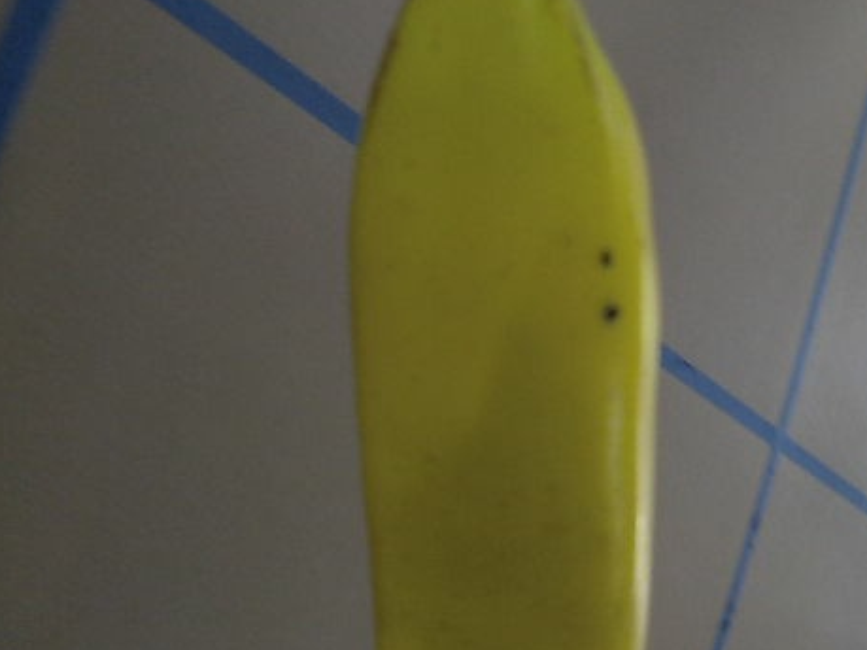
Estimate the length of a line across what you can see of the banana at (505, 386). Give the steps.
Real span ≈ 3.7 cm
Endpoints: (358, 391), (656, 382)
Span in the image = √((656 - 358)² + (391 - 382)²) = 298 px
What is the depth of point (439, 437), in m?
0.105
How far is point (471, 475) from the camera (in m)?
0.105
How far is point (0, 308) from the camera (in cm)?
23.1
